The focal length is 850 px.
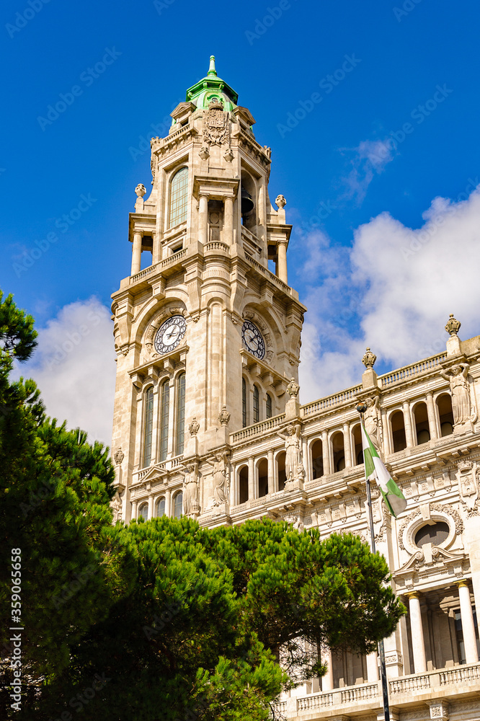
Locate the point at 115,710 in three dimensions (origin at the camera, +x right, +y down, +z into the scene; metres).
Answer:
(-3.41, 9.59, 23.28)

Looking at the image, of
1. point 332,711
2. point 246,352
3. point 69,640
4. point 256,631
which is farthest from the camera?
point 246,352

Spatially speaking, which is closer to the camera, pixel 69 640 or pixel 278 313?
pixel 69 640

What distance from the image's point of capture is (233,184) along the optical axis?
215 ft

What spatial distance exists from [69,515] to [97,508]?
173 centimetres

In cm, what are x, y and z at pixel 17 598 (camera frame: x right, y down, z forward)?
(-544, 581, 2078)

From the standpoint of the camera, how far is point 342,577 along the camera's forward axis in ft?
90.6

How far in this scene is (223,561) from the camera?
95.1 feet

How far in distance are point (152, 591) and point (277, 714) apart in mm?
16887

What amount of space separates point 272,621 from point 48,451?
967 cm

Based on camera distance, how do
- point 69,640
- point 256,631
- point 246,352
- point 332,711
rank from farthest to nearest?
point 246,352 > point 332,711 > point 256,631 > point 69,640

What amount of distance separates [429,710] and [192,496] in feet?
63.9

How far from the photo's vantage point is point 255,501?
45.7 meters

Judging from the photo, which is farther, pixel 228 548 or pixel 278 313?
pixel 278 313

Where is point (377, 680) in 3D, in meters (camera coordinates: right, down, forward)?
(5.82, 13.55, 36.00)

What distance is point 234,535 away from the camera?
30.4 m

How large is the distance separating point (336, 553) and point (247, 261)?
117ft

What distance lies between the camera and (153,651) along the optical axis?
2558 cm

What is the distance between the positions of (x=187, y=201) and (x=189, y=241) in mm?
5825

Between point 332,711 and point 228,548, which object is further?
point 332,711

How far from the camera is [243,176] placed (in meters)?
71.6

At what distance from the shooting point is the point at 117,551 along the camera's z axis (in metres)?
23.4

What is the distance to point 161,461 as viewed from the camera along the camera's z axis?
55.7 meters
